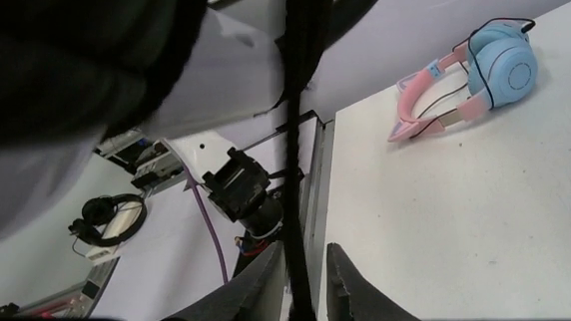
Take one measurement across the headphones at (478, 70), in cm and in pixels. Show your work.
Real span ≈ 20.5 cm
Endpoints: (398, 105), (531, 48)
Span in the image = √((531 − 398)² + (105 − 48)²) = 145 px
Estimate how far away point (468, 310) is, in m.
0.368
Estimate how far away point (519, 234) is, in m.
0.392
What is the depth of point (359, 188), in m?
0.582
